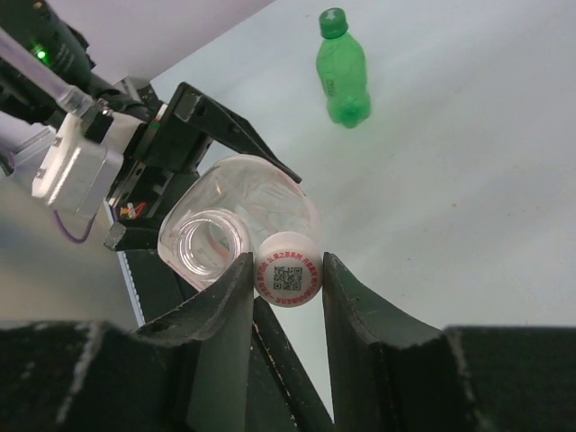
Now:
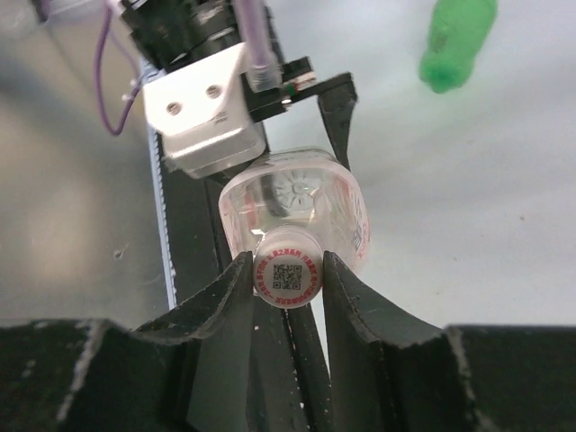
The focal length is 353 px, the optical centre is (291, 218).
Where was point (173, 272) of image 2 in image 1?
hidden
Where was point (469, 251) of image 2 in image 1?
[419, 248]
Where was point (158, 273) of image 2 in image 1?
hidden
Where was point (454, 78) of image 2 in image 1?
[360, 111]
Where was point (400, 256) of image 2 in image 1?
[360, 272]
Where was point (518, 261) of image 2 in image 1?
[465, 243]
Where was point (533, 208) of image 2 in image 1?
[461, 194]
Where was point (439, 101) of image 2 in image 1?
[355, 133]
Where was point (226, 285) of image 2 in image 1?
on the gripper
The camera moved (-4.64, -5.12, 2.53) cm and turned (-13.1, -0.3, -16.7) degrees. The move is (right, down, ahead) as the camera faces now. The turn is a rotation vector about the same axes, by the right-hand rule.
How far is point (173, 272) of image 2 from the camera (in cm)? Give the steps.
Match in image 1: hidden, so can't triangulate
Estimated depth ≈ 42.2 cm
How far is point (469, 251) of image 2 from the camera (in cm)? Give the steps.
Match in image 1: (419, 248)
Lens distortion: small
Corrected for the turn = (419, 248) rotated by (13.1, 0.3, 16.7) degrees = (418, 204)
Shift in x = 418 - 469 = -51 px
Pixels from centre = 418 - 291 = 127 px
Depth = (focal length * move right - pixels from centre * move ahead) / shift = (353 * (-4.64) - 127 * 2.53) / (-51) = (-1637.92 - 321.31) / (-51) = -1959.23 / (-51) = 38.4 cm
